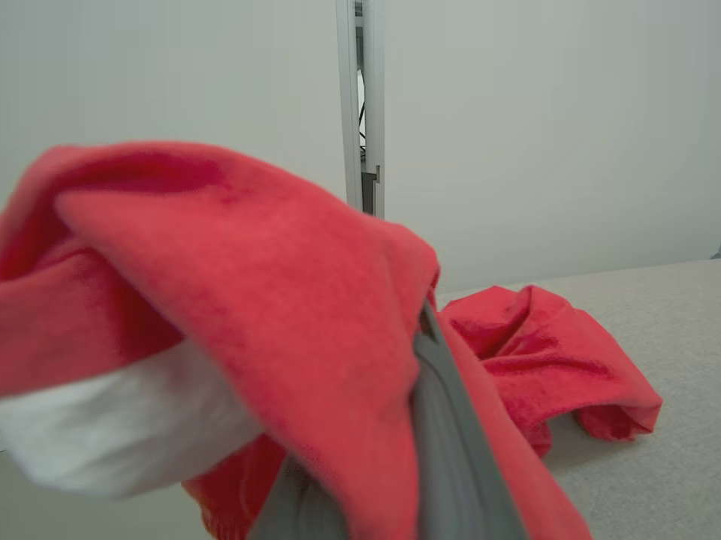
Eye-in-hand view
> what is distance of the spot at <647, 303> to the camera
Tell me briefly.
In camera coordinates, the spot at <647, 303> has a depth of 42 centimetres.
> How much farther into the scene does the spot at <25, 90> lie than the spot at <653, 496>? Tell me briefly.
In this image, the spot at <25, 90> is behind the spot at <653, 496> by roughly 35 centimetres.
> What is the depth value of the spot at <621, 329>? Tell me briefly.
Measured from the camera, the spot at <621, 329> is 38 centimetres away.
